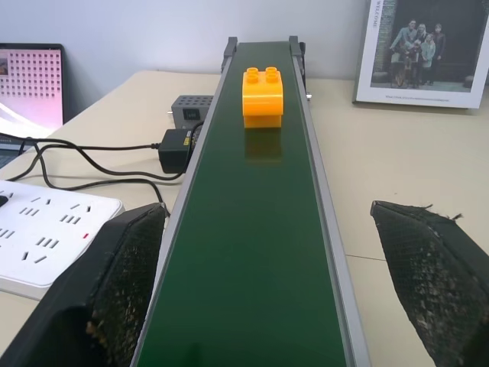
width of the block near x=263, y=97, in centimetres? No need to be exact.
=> Around 3cm
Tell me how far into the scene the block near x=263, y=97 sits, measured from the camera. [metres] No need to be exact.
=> Around 0.24m
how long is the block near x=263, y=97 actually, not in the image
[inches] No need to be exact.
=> Around 2in
